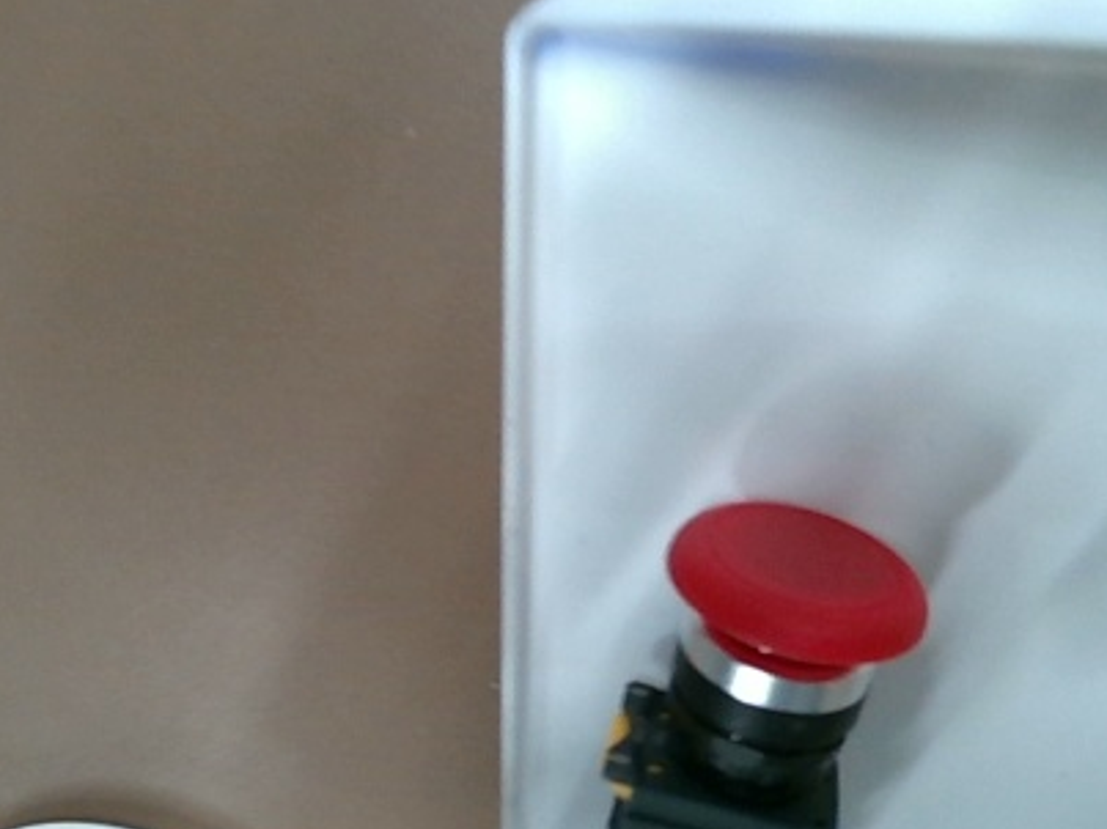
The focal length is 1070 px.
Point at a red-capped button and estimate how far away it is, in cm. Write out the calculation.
Location: (800, 594)
Edge pixels: (671, 546), (918, 636)
Size in pixels = √((918 - 671)² + (636 - 546)²) = 263 px
Real size ≈ 3.8 cm
Depth = focal length · real size / size in pixels = 1070 · 3.8 / 263 = 15.5 cm
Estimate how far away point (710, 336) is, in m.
0.163
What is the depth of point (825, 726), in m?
0.162
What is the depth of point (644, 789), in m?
0.169
